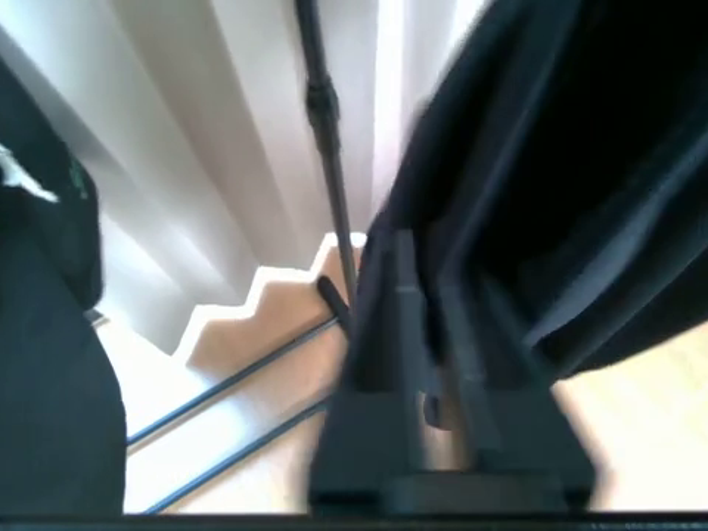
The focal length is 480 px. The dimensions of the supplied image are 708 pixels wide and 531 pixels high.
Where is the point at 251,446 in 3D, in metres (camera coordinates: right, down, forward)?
(-0.233, 0.415, 1.108)

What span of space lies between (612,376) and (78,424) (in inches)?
43.75

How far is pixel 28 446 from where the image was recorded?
0.400 metres

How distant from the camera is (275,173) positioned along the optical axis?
89.7 centimetres

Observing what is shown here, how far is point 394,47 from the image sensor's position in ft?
2.482

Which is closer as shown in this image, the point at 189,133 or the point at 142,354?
the point at 189,133

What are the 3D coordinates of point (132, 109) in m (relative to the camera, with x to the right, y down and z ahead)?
(-0.300, -0.211, 0.665)

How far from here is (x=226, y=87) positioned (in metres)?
0.698

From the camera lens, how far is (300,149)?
0.896m

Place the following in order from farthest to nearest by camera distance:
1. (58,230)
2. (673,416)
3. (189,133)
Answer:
(673,416), (189,133), (58,230)

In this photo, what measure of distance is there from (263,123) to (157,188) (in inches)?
7.96

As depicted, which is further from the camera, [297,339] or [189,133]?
[297,339]

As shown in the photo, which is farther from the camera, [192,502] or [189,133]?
[192,502]

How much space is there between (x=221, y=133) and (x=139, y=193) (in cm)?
16.4

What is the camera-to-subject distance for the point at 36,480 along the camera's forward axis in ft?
1.319

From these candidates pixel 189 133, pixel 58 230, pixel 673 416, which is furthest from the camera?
pixel 673 416

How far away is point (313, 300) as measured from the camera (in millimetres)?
1290

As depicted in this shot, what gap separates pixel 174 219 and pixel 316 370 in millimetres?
524

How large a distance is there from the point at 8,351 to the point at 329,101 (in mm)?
350

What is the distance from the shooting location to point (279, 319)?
4.160ft

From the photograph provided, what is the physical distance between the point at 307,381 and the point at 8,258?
2.778 ft

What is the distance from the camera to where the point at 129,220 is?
31.98 inches

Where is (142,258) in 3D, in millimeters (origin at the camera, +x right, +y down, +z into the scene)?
(-398, -12, 927)
